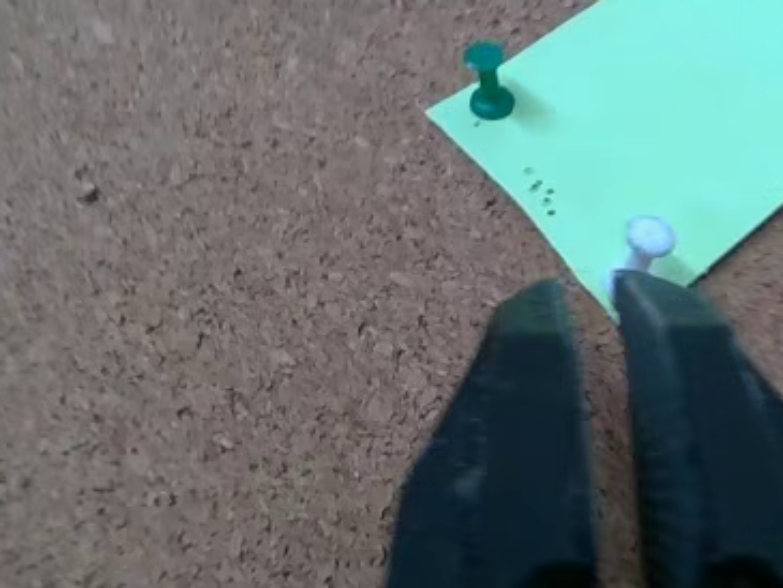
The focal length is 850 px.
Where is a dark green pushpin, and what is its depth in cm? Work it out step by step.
Pixel: (490, 101)
Endpoints: (484, 40), (494, 119)
Size in pixels = √((494 − 484)² + (119 − 40)²) = 80 px
Actual size ≈ 1.4 cm
Depth = focal length × actual size ÷ size in pixels = 850 × 1.4 ÷ 80 = 14.9 cm
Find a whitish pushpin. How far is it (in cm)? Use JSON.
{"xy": [653, 241], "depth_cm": 12.1}
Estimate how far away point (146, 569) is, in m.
0.110
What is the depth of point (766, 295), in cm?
12.2
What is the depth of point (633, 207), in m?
0.132
